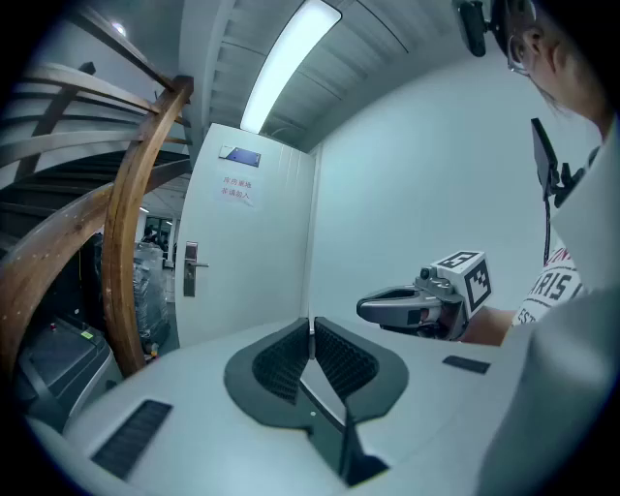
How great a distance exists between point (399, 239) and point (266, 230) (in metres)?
0.823

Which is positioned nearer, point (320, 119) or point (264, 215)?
point (264, 215)

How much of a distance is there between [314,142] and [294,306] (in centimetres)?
152.1

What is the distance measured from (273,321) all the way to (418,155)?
4.469 ft

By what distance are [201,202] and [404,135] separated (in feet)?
4.093

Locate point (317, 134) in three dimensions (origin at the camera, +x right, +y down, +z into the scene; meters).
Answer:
(0.069, -1.137, 1.246)

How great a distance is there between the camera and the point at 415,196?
0.557 metres

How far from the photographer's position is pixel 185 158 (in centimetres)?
152.5

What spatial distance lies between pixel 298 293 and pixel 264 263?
36.5 centimetres

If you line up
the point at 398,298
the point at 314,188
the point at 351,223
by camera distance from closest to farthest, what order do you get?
the point at 398,298 < the point at 351,223 < the point at 314,188

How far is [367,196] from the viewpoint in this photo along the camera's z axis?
765 mm

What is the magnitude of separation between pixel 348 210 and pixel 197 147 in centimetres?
205.7

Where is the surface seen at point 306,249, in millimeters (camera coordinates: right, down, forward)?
(-30, 13, 1163)

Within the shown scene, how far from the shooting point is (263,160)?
0.981 meters

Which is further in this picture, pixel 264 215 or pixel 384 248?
pixel 264 215

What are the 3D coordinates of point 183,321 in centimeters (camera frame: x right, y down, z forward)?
(-81.7, 47.4, 71.0)

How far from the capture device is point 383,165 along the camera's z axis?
2.267 ft

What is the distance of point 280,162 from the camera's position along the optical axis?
1052 mm

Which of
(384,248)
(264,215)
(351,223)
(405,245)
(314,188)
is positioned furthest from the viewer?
(314,188)

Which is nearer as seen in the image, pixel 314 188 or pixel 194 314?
pixel 194 314

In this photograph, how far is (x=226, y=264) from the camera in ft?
2.852

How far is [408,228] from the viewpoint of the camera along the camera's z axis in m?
0.579

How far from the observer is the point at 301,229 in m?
1.146
